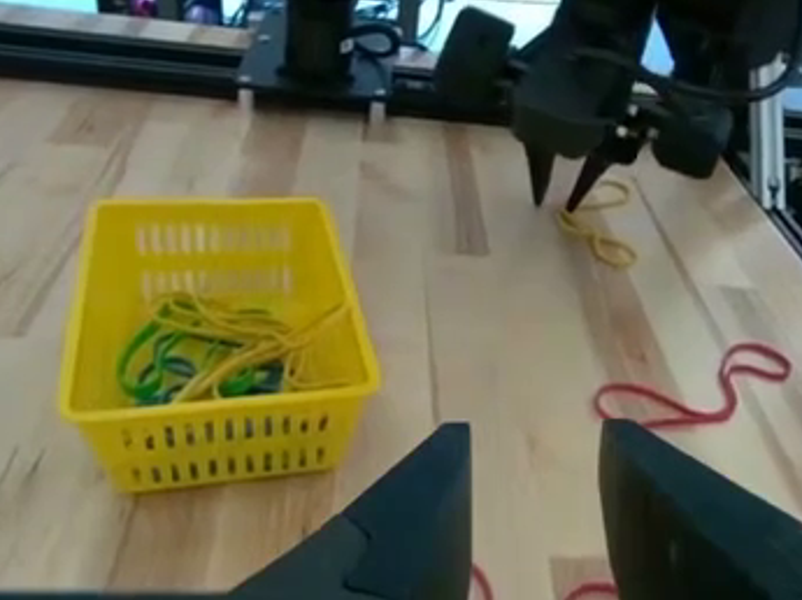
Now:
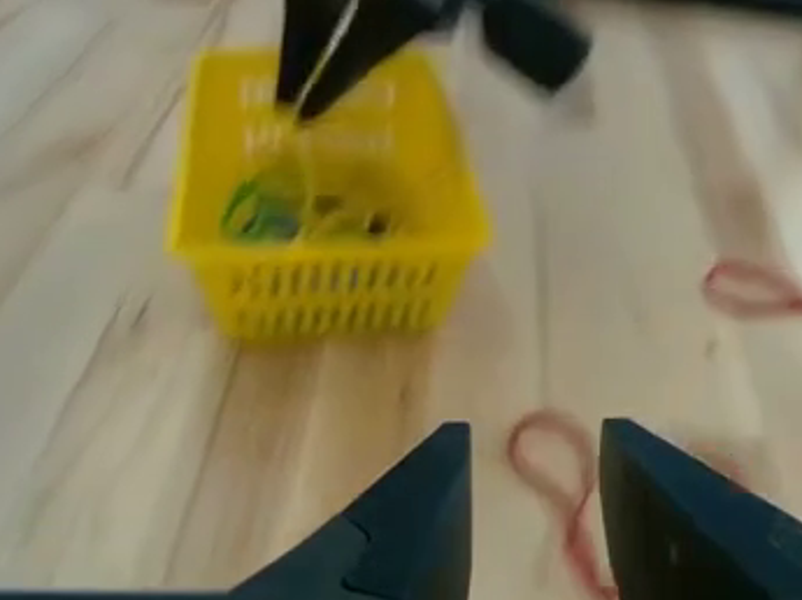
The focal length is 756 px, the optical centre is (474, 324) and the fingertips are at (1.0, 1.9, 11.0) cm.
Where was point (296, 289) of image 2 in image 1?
[191, 442]
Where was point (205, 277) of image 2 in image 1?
[98, 433]
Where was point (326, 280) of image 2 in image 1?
[222, 431]
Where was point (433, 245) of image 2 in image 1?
[325, 394]
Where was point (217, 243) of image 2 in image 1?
[110, 400]
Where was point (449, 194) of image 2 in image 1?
[343, 337]
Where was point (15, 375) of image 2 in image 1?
out of view
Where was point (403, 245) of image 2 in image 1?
[299, 392]
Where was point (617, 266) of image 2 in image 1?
[510, 392]
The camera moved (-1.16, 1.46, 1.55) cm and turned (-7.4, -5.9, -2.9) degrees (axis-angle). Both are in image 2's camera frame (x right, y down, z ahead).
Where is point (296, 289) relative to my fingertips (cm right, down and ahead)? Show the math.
In image 1: (191, 442)
Lens distortion: small
Corrected for the turn = (191, 442) rotated by (7.4, 5.9, 2.9) degrees = (276, 329)
Disparity in y = 329 - 289 = 40 px
Pixels from centre = 329 - 324 = 5 px
Depth = (focal length * move down - pixels from centre * move ahead) / disparity = (756 * 1.46 - 5 * 1.55) / 40 = (1103.76 - 7.75) / 40 = 1096.01 / 40 = 27.4 cm
Right of the camera = (x - centre x) * depth / focal length = (296 - 474) * 27.4 / 756 = -6.5 cm
Down from the camera = (y - centre y) * depth / focal length = (289 - 324) * 27.4 / 756 = -1.3 cm
Offset = (right, down, depth) - fingertips = (-6.5, -1.3, 27.4) - (1.0, 1.9, 11.0) = (-7.5, -3.2, 16.4) cm
Is that point where the fingertips would close? no
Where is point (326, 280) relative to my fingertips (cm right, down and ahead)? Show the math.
In image 1: (222, 431)
Lens distortion: small
Corrected for the turn = (222, 431) rotated by (7.4, 5.9, 2.9) degrees = (305, 321)
Disparity in y = 321 - 280 = 41 px
Pixels from centre = 321 - 324 = -3 px
Depth = (focal length * move down - pixels from centre * move ahead) / disparity = (756 * 1.46 - (-3) * 1.55) / 41 = (1103.76 - (-4.65)) / 41 = 1108.41 / 41 = 27.0 cm
Right of the camera = (x - centre x) * depth / focal length = (326 - 474) * 27.0 / 756 = -5.3 cm
Down from the camera = (y - centre y) * depth / focal length = (280 - 324) * 27.0 / 756 = -1.6 cm
Offset = (right, down, depth) - fingertips = (-5.3, -1.6, 27.0) - (1.0, 1.9, 11.0) = (-6.3, -3.5, 16.0) cm
Is that point where the fingertips would close? no
